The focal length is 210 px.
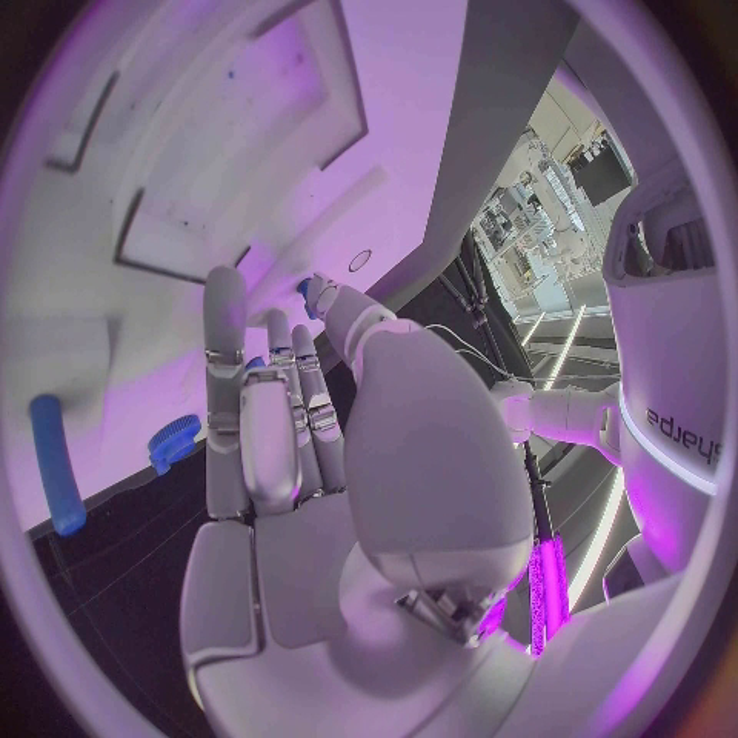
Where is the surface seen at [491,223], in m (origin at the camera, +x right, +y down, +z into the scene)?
(2.150, -1.931, 2.734)

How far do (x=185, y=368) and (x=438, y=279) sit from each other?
0.71 metres

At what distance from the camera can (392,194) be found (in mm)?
117

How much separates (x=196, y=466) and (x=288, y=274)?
2.903 ft

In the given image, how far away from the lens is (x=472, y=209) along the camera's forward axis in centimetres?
26.4

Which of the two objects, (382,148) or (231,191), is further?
(382,148)

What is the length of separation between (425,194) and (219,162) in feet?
0.52

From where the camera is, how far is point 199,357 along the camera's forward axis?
11.6 cm

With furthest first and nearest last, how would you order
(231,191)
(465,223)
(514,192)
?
(514,192) → (465,223) → (231,191)

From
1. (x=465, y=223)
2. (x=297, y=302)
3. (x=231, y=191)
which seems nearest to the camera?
(x=231, y=191)

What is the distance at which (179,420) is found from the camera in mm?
155

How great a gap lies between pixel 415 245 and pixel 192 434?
30.8cm

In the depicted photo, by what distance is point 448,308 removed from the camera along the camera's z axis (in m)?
0.68

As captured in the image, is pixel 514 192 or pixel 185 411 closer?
pixel 185 411

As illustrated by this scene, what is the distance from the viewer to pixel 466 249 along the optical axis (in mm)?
598

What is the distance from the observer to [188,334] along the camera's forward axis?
0.301ft

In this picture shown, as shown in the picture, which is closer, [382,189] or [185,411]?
[382,189]

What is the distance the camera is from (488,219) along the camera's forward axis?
2734 millimetres

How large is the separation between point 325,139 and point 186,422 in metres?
0.22

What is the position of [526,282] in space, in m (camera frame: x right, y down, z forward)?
(2.815, -1.188, 2.769)

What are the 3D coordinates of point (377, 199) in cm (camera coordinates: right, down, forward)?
(1.0, -8.3, 11.1)

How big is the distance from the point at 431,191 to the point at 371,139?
0.318 feet

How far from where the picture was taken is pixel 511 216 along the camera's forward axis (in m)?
2.40
